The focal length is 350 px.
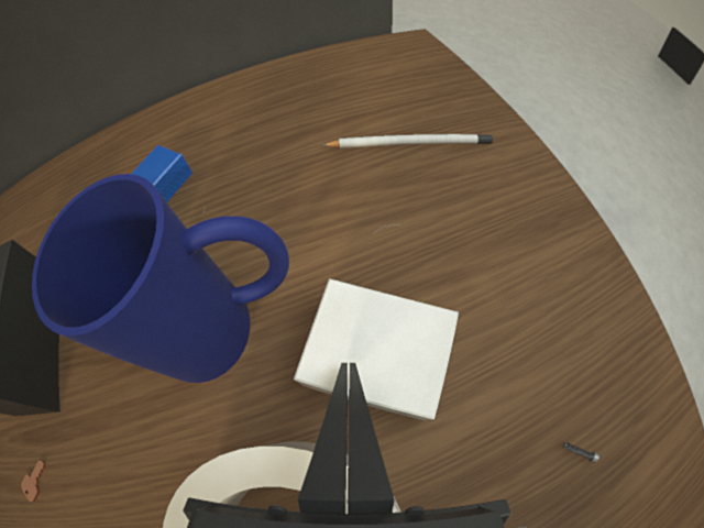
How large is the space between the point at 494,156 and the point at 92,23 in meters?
0.464

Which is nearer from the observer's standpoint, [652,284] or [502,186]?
[502,186]

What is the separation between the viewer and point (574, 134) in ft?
3.997

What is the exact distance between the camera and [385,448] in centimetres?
16.8

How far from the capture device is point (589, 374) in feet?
0.580

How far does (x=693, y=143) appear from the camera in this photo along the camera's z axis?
48.91 inches

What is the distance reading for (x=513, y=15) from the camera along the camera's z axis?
174.1 cm

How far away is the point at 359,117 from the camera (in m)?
0.276

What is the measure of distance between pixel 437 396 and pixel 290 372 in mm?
82

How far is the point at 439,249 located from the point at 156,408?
203 millimetres

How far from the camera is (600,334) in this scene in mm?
187

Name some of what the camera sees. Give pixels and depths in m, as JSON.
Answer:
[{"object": "key", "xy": [32, 482], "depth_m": 0.143}, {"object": "block", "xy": [381, 348], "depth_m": 0.163}, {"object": "pen", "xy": [411, 140], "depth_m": 0.253}, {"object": "mug", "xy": [169, 292], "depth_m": 0.115}, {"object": "bolt", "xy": [582, 452], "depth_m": 0.152}]

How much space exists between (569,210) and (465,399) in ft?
0.531

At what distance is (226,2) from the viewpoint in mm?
328

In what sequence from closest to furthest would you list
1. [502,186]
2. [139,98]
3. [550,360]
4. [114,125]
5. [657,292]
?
[550,360] → [502,186] → [114,125] → [139,98] → [657,292]

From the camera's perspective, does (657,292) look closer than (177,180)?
No

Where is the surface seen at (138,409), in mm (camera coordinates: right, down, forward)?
(-133, 91, 177)

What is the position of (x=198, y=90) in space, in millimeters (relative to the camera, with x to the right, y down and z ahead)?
(-159, -181, 312)
